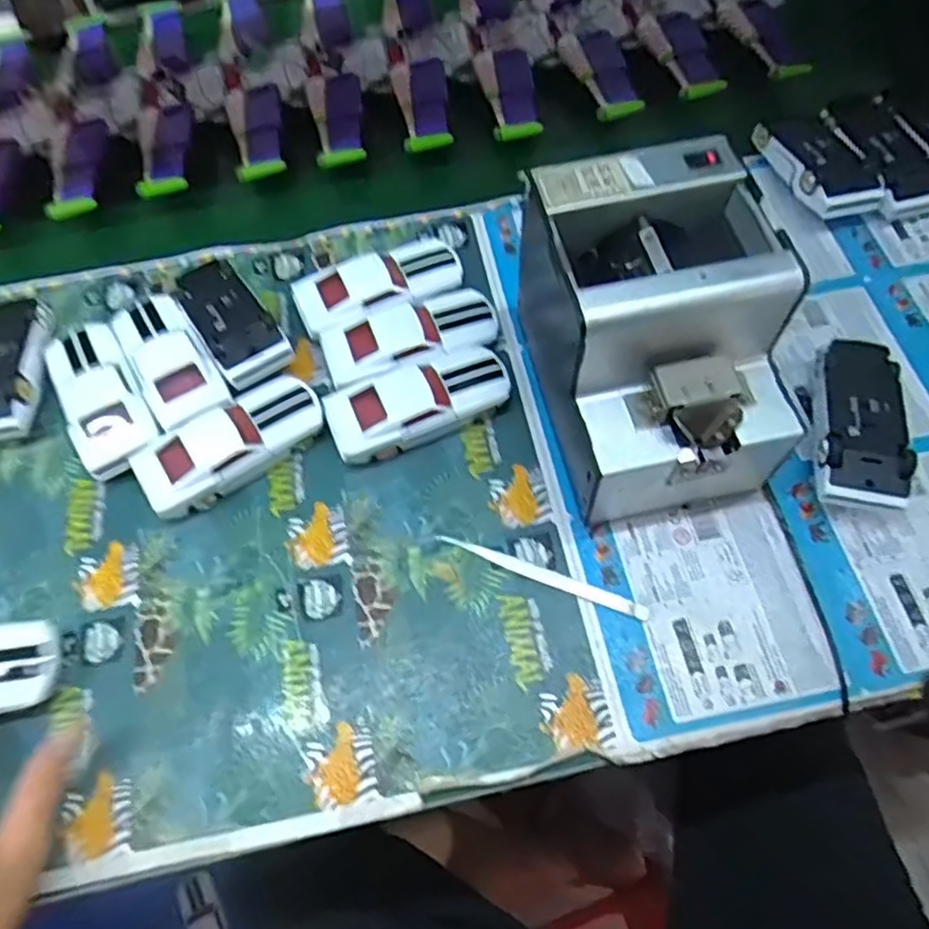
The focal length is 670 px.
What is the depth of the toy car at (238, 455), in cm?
46.7
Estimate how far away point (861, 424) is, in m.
0.42
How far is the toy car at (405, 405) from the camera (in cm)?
47.6
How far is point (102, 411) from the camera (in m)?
0.47
